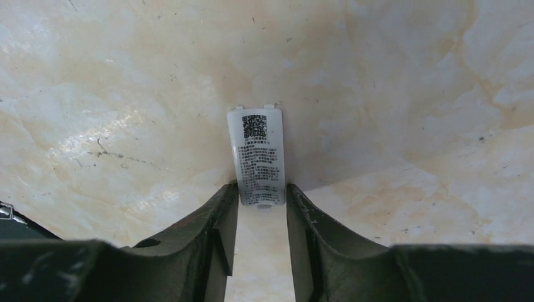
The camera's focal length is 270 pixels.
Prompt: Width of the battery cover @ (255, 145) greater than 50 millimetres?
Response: No.

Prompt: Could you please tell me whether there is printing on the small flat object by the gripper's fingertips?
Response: Yes, there is.

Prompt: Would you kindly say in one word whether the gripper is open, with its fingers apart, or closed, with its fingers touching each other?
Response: Open

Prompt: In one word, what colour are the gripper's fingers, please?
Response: Black

